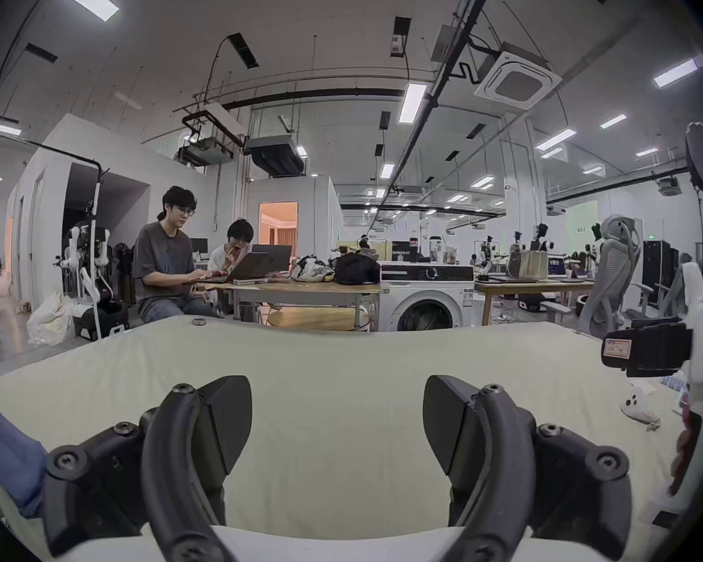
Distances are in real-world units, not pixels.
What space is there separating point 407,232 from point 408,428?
26.260 ft

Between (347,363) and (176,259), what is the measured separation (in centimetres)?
133.0

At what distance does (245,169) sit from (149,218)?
309.6 cm

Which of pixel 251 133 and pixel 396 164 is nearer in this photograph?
pixel 251 133

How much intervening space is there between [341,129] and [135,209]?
628.0 centimetres

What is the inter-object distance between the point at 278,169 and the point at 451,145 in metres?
6.01

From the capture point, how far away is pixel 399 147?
7.04m

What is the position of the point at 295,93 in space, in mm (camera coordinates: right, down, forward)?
(-892, -3165, 3066)

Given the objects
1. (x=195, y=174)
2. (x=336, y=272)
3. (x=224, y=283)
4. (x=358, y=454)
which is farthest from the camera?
(x=195, y=174)

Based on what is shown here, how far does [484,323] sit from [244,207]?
20.562 ft

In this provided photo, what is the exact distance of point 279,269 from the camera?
1.51 metres

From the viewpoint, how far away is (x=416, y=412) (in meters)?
0.42

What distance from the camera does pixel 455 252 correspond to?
1458 millimetres

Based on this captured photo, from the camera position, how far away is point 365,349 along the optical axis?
79.5cm

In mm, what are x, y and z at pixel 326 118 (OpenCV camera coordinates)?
(-651, -4707, 5717)

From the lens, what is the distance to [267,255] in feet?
4.44

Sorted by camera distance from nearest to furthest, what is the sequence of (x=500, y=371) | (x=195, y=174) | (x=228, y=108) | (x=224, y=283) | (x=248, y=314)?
(x=500, y=371) → (x=224, y=283) → (x=248, y=314) → (x=228, y=108) → (x=195, y=174)

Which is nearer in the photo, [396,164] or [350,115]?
[350,115]

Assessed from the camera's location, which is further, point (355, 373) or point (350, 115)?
point (350, 115)

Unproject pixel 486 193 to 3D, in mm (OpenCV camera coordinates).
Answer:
(4811, -3001, 7105)

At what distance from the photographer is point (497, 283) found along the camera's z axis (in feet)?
4.26

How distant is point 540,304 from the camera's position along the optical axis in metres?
3.27

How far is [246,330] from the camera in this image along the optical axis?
89.4cm
